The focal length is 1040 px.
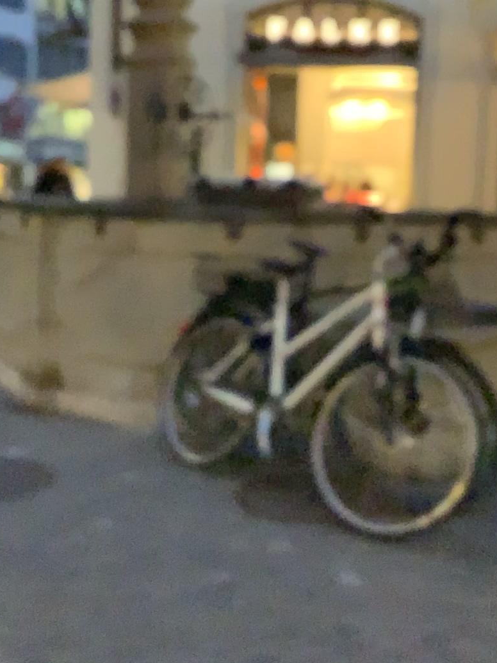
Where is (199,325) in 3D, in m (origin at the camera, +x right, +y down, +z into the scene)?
(-0.23, -0.03, 4.92)

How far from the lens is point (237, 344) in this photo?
461cm

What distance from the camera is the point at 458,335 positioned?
4638mm

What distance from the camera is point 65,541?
3.65 metres

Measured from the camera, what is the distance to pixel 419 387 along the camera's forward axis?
3840 mm

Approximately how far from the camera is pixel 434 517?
368cm

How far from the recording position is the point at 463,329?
4.69 meters

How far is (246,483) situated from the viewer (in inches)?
171

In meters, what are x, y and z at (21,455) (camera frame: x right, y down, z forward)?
(-1.02, 0.55, 4.77)

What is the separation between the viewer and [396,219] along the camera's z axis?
13.8 ft

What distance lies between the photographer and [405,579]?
332 centimetres
